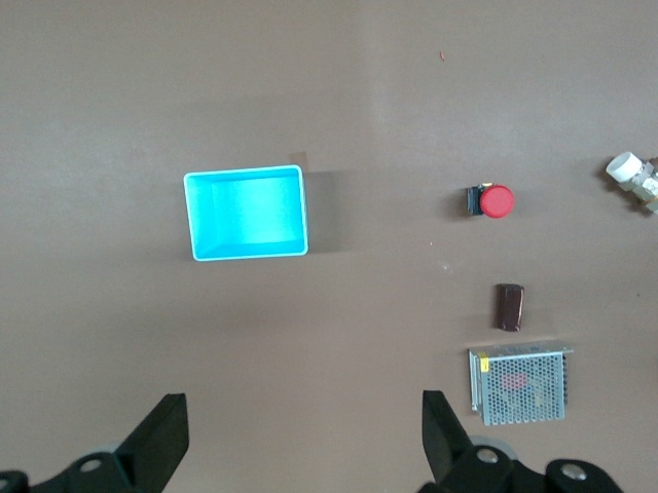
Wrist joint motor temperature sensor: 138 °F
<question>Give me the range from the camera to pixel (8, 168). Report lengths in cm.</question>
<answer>56.0</answer>
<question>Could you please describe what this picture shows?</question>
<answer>Seen from above, several items, including a bright blue tray, a perforated metal box, a part with a round red top and a clear container with a white cap, are spread over a plain surface, with black gripper fingers at the bottom edge.</answer>
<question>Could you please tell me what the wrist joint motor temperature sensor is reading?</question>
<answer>138 °F.</answer>
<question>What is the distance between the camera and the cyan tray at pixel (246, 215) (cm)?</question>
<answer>55.6</answer>
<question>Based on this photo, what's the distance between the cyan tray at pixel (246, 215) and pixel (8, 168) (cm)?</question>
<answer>34.5</answer>
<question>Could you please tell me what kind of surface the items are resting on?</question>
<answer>A plain, smooth grey-brown surface.</answer>
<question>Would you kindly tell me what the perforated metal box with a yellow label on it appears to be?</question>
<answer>It appears to be a metal-cased power supply unit.</answer>
